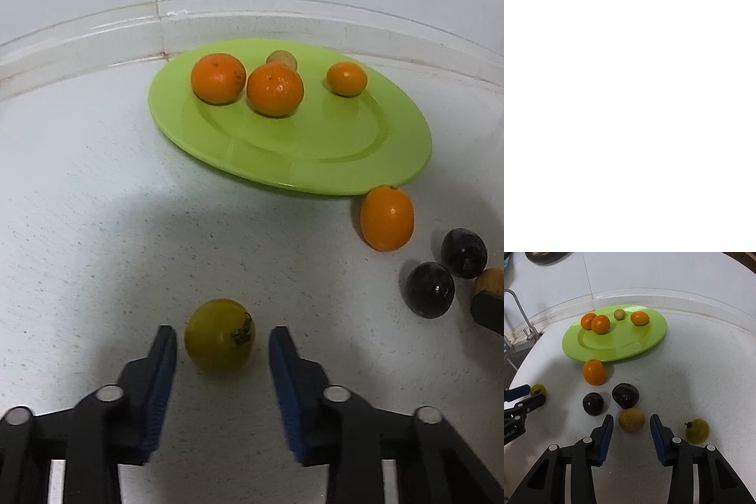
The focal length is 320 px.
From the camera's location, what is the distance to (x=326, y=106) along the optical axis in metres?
0.229

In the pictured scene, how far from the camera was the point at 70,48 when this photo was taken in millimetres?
226

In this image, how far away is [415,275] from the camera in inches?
5.54

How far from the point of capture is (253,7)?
26.2cm

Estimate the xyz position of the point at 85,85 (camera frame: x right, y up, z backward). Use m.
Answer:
(-0.155, 0.161, -0.240)

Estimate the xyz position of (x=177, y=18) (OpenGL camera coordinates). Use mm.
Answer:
(-68, 234, -245)

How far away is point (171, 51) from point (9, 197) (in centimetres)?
21.7

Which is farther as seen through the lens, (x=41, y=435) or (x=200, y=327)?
(x=200, y=327)

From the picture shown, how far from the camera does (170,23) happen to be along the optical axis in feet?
0.801

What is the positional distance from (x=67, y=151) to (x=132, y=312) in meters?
0.136

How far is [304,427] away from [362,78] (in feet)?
0.835

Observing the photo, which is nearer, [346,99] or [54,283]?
[54,283]

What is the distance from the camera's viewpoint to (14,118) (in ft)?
0.695

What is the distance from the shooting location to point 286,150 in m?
0.193

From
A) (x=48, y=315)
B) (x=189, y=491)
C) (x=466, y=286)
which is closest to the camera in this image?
(x=189, y=491)

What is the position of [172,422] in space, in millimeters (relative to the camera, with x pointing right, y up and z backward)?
(-31, -68, -110)

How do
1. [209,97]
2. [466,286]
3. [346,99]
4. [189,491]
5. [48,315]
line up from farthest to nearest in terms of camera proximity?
[346,99] > [209,97] > [466,286] > [48,315] > [189,491]

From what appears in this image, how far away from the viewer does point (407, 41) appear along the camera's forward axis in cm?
31.5

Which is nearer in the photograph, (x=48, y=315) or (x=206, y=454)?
(x=206, y=454)

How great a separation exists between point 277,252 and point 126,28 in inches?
10.40

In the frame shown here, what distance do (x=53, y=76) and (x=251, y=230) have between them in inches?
10.81

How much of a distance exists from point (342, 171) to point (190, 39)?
0.731 ft

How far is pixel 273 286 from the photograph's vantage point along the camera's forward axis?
0.147 m
